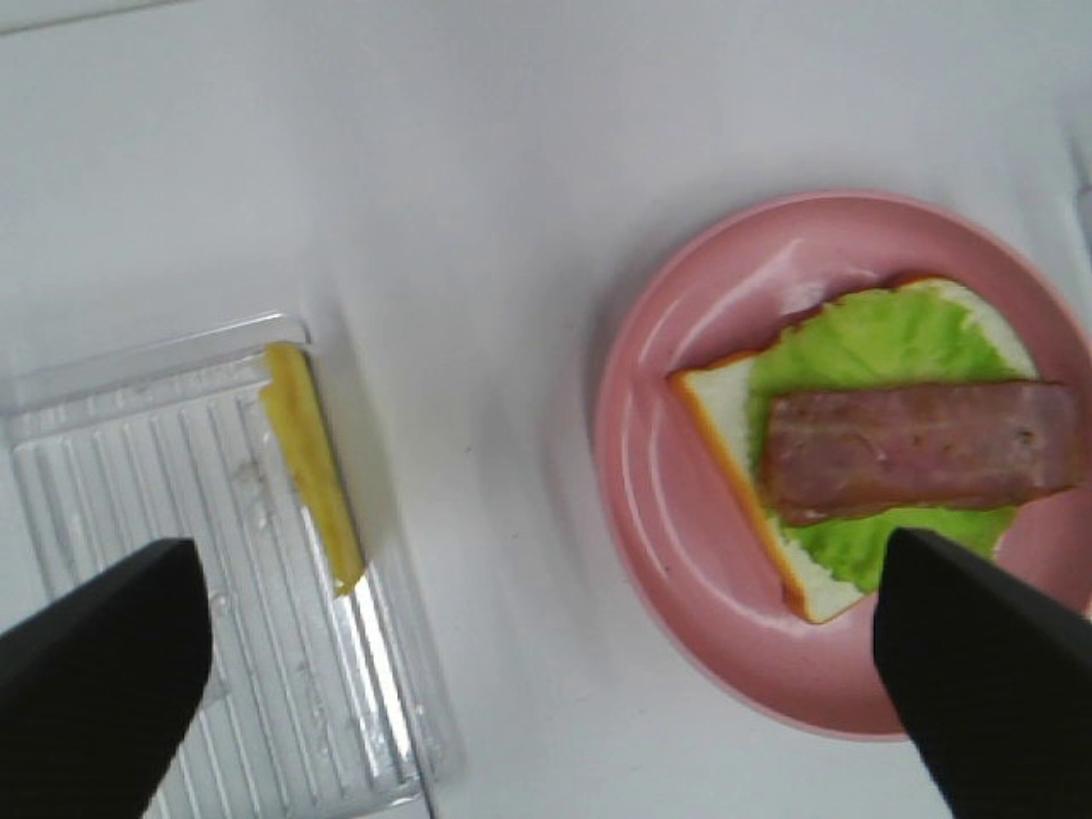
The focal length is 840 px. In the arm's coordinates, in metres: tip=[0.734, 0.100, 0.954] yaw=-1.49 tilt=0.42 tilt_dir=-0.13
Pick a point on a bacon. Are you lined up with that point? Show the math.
Bacon: at (847, 453)
Spot straight below the gripper: (478, 474)
Error right in the picture ≈ 0.137 m
Error up in the picture ≈ 0.013 m
Picture right, in the arm's axes = (cos(yaw), sin(yaw)) = (cos(-1.49), sin(-1.49)) = (0.081, -0.997)
Picture up, in the arm's axes = (-sin(yaw), cos(yaw)) = (0.997, 0.081)
Move = error right × picture right + error up × picture up = 0.137 × (0.081, -0.997) + 0.013 × (0.997, 0.081) = (0.024, -0.136) m
New position = tip + move = (0.734, 0.100) + (0.024, -0.136) = (0.758, -0.036) m
Distance to move = √(0.024² + (-0.136)²) = 0.138 m
Lined up (within 0.02 m)? 0.138 ≥ 0.02, so no
